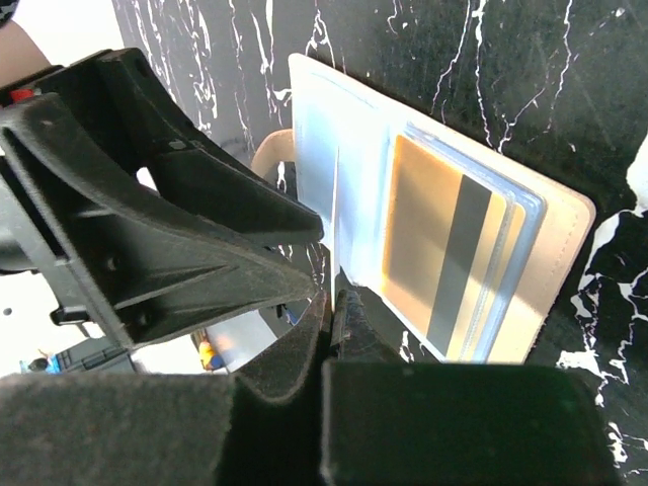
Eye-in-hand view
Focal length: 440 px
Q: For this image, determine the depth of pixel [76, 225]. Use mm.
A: Maybe 159 mm.
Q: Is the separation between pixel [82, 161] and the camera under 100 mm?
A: No
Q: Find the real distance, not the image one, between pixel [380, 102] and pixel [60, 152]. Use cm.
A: approx 11.2 cm
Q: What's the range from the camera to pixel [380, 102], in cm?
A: About 17.4 cm.
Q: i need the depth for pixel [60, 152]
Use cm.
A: Estimated at 14.3 cm.
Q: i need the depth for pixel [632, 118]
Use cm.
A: I'd say 10.1 cm.
